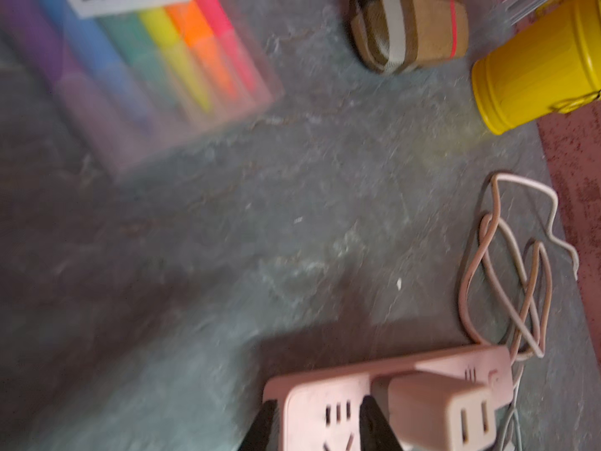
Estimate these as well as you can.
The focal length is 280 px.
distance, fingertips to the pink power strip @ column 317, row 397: 3.8 cm
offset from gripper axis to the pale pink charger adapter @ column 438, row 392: right 5.2 cm, down 2.0 cm
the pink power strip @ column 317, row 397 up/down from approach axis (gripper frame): down 2.8 cm
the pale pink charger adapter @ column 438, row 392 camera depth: 12.4 cm
